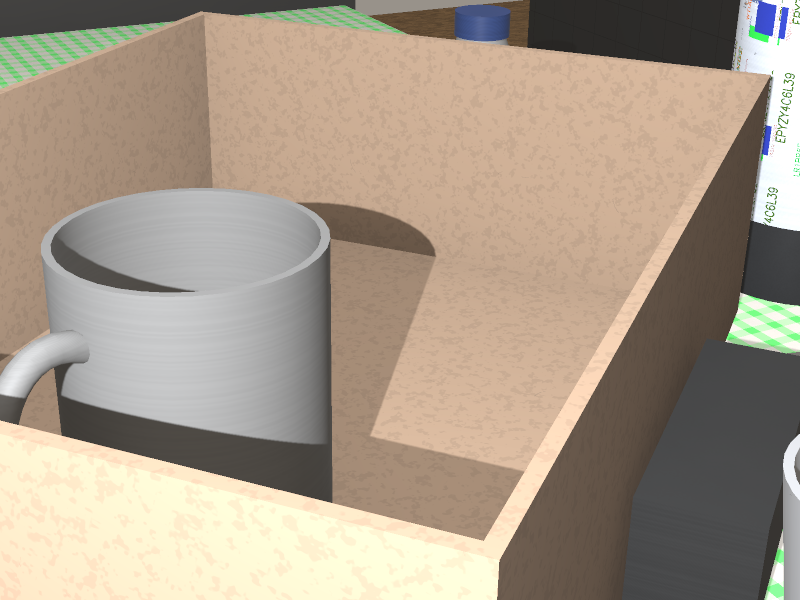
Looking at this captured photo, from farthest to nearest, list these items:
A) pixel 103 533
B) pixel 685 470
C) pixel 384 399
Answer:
pixel 384 399 → pixel 685 470 → pixel 103 533

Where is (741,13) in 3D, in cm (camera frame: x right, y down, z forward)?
(16.7, -14.0, 62.6)

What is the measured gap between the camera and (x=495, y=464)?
0.500 metres

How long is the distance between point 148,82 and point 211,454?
305mm

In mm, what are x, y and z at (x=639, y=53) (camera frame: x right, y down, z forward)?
(232, -239, 1238)

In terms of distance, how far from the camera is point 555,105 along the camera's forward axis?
628 millimetres

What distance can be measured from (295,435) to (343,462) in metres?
0.096

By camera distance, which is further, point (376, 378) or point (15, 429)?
point (376, 378)

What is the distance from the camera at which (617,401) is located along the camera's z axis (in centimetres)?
34.9

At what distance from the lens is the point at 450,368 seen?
572 millimetres

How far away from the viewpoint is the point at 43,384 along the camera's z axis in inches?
21.76

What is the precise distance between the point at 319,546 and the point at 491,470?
0.235m

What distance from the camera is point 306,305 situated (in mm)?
394

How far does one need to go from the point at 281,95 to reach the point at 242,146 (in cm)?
4.1

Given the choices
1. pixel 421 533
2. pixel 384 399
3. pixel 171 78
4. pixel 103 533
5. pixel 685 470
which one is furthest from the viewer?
pixel 171 78

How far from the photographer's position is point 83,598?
302 mm

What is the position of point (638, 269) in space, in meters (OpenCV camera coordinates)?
(0.120, -0.015, 0.645)

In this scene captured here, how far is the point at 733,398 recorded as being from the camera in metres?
0.450

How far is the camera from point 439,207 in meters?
0.674

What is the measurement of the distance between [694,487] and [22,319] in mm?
325

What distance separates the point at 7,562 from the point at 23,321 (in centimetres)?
29.0

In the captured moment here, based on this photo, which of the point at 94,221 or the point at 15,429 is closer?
the point at 15,429

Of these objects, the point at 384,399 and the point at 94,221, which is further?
the point at 384,399
